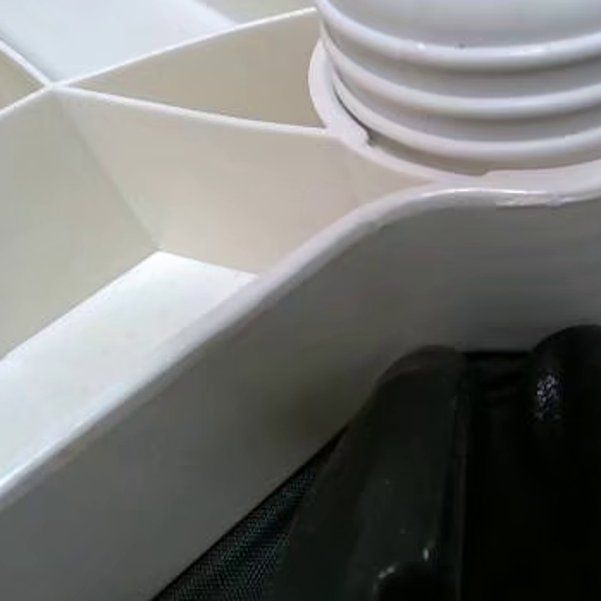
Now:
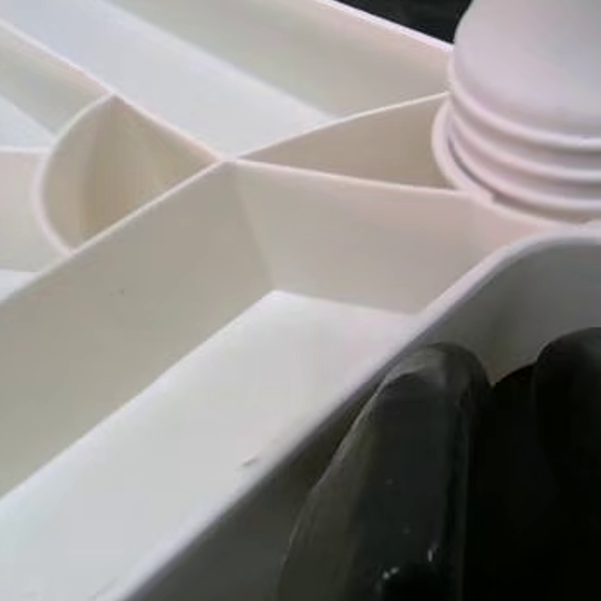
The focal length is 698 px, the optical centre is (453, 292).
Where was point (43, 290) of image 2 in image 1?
out of view
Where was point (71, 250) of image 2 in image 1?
out of view
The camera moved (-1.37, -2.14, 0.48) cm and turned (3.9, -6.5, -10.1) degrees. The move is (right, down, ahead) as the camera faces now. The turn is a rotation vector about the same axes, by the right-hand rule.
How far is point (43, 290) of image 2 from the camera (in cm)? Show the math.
In image 1: out of view, so can't triangulate
Depth ≈ 12.0 cm
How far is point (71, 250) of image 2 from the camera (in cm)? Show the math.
In image 1: out of view, so can't triangulate
Depth ≈ 12.5 cm
